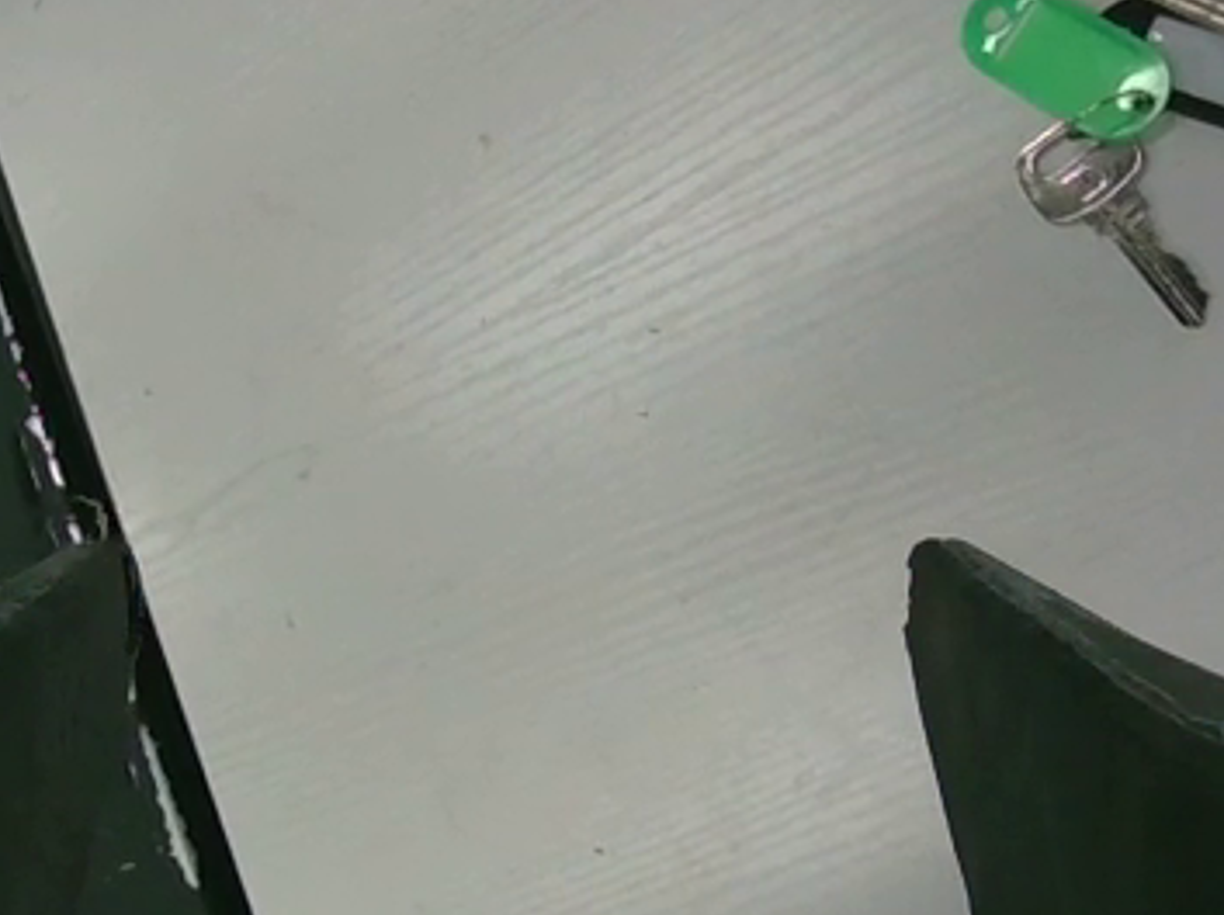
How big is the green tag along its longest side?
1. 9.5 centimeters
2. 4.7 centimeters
2
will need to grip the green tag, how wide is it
2.3 centimeters.
